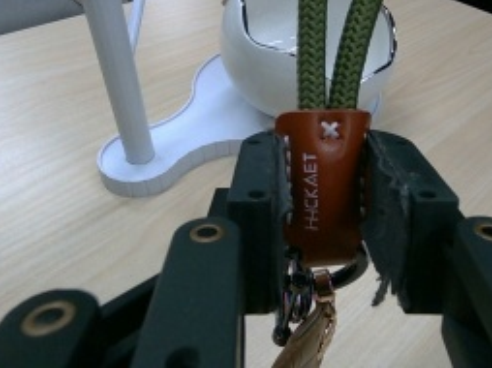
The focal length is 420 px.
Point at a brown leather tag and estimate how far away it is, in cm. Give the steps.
Location: (322, 132)
Edges: (322, 111), (322, 266)
Span in the image = 266 − 111 = 155 px
Real span ≈ 3.5 cm
Depth = focal length × real span ÷ span in the image = 420 × 3.5 ÷ 155 = 9.5 cm
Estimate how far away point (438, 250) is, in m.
0.07
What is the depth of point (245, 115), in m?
0.34
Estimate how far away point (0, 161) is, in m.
0.30
